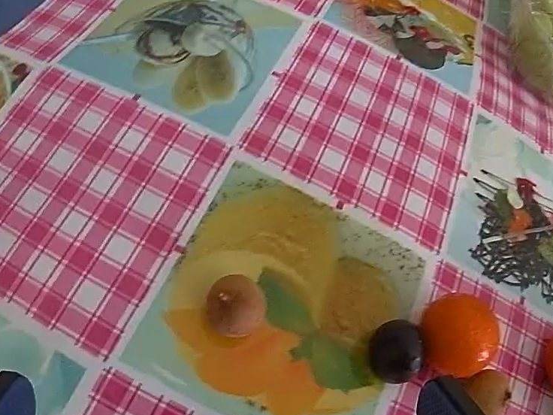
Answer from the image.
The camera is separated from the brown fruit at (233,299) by 0.18 m.
